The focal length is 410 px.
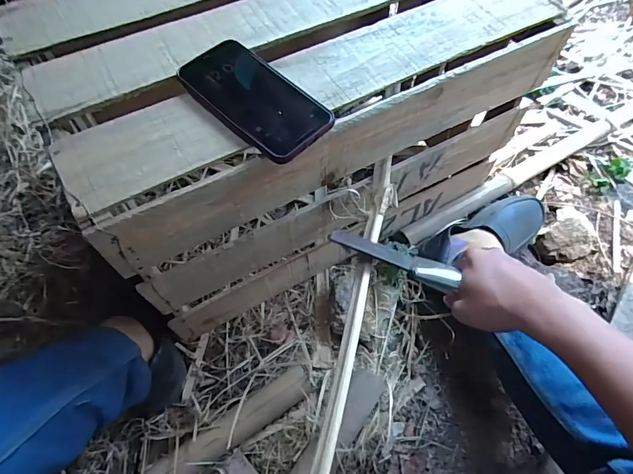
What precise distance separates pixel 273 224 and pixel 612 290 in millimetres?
586

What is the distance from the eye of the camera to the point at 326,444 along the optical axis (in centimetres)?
33.9

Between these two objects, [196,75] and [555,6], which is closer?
[196,75]

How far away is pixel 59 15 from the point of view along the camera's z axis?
47.3cm

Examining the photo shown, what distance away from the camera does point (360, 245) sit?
17.22 inches

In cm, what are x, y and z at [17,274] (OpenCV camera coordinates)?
(-50.8, 6.4, 69.7)

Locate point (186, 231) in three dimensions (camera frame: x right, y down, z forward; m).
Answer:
(-0.134, -0.005, 0.422)

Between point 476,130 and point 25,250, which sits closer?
point 476,130

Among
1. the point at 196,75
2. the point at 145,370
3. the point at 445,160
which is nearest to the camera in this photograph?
the point at 196,75

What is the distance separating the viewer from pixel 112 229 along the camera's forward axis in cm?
35.8

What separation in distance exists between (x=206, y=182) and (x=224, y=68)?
12.8 cm

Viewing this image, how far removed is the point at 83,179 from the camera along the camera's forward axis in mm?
363

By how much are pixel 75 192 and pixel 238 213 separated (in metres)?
0.151

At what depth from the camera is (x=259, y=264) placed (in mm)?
558

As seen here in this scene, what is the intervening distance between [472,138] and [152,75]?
16.79 inches

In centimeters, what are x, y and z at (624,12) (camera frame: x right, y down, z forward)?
(83.5, -60.8, 110.7)

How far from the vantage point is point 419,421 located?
22.69 inches

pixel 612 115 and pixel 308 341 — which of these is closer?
pixel 308 341

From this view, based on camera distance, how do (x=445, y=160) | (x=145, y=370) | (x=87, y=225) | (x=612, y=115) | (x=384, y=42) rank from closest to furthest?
(x=87, y=225) < (x=384, y=42) < (x=145, y=370) < (x=445, y=160) < (x=612, y=115)

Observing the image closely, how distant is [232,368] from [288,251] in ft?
0.676

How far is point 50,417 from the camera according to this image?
15.88 inches

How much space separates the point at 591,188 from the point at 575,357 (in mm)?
609

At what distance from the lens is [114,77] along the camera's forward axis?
428 millimetres
